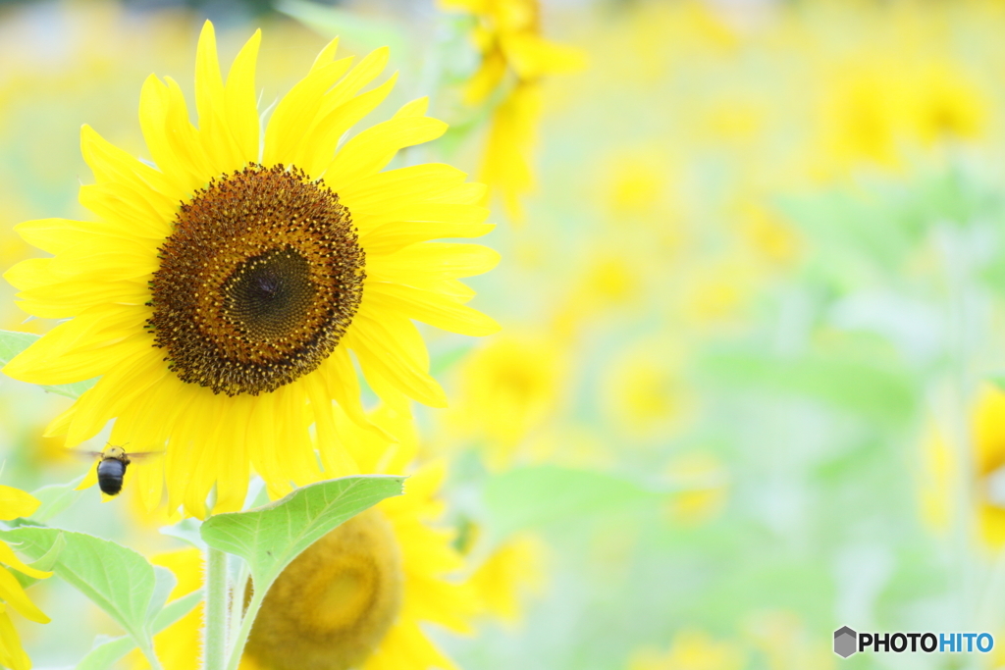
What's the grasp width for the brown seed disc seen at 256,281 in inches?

4.1

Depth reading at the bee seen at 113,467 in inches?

23.5

